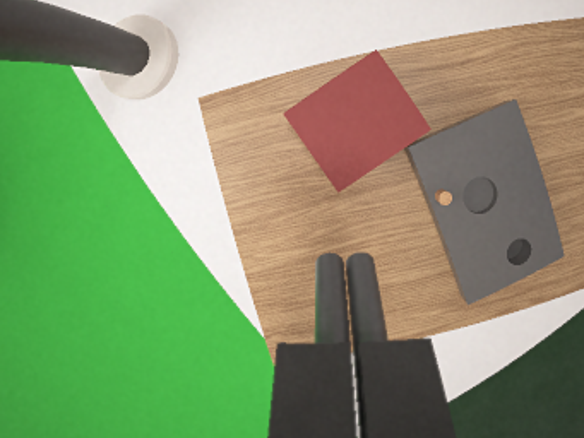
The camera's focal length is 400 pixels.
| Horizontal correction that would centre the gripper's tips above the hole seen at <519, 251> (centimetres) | 19.0 |
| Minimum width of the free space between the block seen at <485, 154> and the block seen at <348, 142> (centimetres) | 0.8 |
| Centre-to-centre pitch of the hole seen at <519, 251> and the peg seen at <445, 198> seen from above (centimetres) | 10.4 |
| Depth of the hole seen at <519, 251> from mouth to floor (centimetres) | 2.3 |
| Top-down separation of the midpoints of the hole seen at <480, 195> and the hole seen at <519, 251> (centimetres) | 7.4 |
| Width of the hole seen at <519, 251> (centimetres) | 2.8 |
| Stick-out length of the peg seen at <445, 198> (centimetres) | 1.6 |
